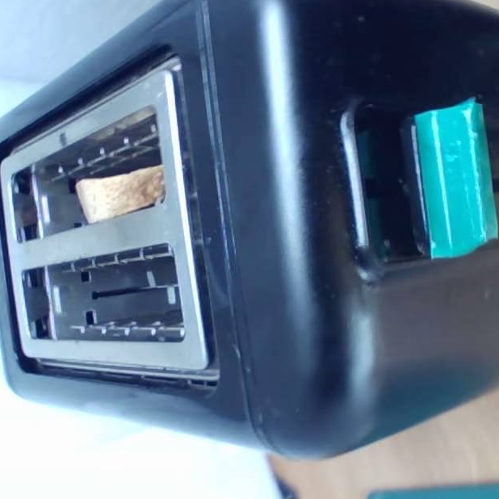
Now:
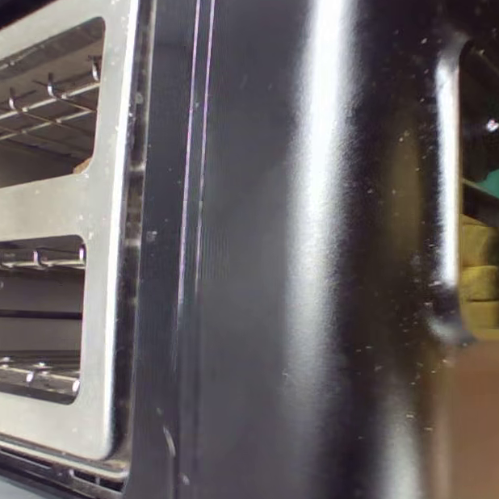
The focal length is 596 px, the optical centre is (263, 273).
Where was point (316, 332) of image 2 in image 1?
[300, 282]
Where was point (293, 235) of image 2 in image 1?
[279, 232]
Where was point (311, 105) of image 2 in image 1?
[276, 159]
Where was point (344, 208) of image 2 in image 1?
[302, 214]
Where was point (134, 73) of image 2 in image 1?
[180, 140]
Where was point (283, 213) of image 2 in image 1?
[272, 220]
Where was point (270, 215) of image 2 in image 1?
[266, 222]
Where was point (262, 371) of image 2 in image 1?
[276, 306]
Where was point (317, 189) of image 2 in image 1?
[287, 205]
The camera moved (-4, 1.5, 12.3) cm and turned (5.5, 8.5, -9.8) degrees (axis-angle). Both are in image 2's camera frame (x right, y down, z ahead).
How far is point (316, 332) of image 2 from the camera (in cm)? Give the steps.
Same point in image 1: (300, 282)
Lens distortion: small
Without the rotation = (300, 282) rotated by (-5.5, -8.5, 9.8) degrees = (205, 338)
Parallax in x = 205 − 316 = -111 px
Pixels from centre = 205 − 263 = -58 px
Depth = (focal length × move right − pixels from centre × move ahead) / parallax = (596 × (-4) − (-58) × 12.3) / (-111) = (-2384 − (-713.4)) / (-111) = -1670.6 / (-111) = 15.1 cm
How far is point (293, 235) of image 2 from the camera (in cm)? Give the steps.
Same point in image 1: (279, 232)
Lens distortion: small
Without the rotation = (279, 232) rotated by (-5.5, -8.5, 9.8) degrees = (193, 285)
Parallax in x = 193 − 293 = -100 px
Pixels from centre = 193 − 263 = -70 px
Depth = (focal length × move right − pixels from centre × move ahead) / parallax = (596 × (-4) − (-70) × 12.3) / (-100) = (-2384 − (-861)) / (-100) = -1523 / (-100) = 15.2 cm
